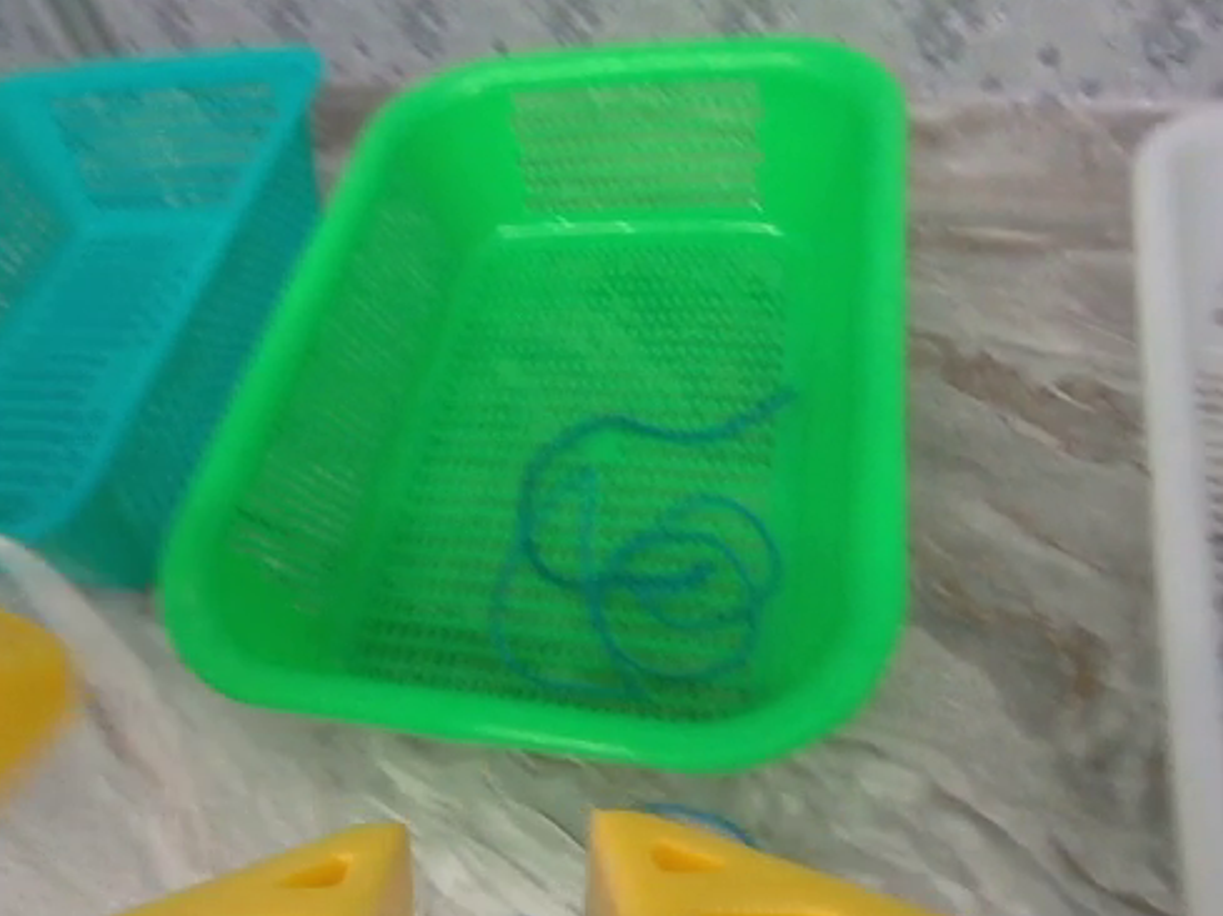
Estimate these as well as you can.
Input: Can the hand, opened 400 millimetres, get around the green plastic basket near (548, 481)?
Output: Yes.
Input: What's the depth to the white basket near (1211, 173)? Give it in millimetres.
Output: 378
